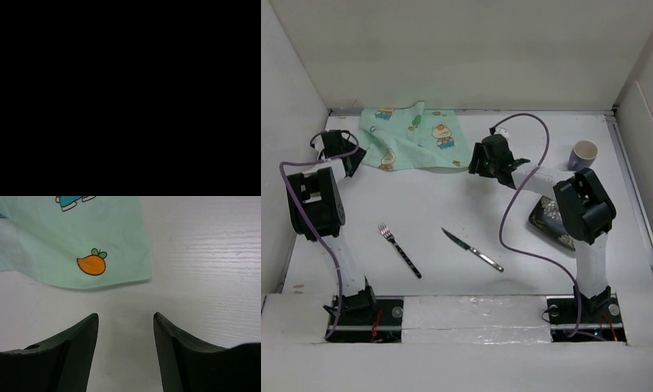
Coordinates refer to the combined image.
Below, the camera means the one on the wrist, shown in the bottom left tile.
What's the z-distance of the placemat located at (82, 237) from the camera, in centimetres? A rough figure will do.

20

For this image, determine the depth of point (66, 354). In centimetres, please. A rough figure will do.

8

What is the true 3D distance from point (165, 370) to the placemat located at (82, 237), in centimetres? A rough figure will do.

18

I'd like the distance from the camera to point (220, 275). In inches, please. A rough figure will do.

6

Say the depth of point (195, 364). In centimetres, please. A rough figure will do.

5

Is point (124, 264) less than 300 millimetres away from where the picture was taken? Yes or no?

Yes

